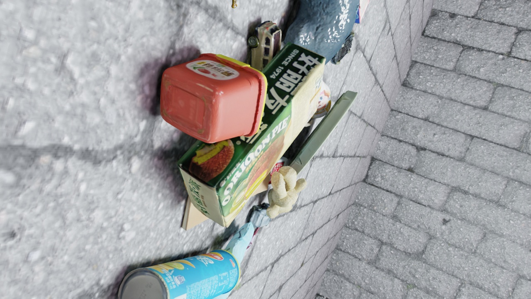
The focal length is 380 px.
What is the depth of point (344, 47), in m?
0.820
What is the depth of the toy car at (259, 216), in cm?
78.9
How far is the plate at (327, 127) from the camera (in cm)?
81.4
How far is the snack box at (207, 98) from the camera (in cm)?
39.2
